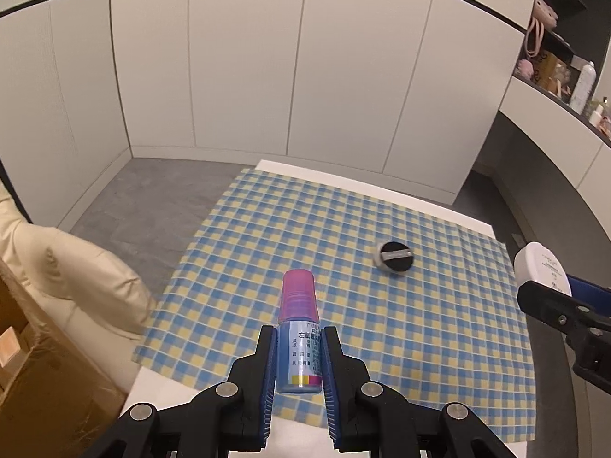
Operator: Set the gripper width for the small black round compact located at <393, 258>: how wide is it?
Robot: About 60 mm.
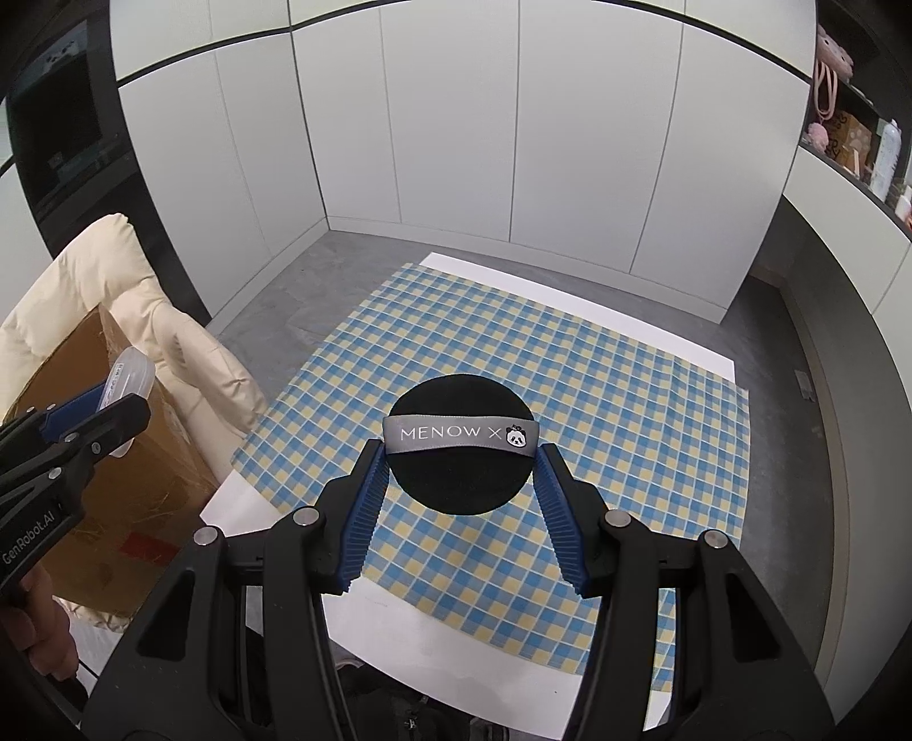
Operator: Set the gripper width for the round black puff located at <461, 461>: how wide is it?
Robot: About 50 mm.
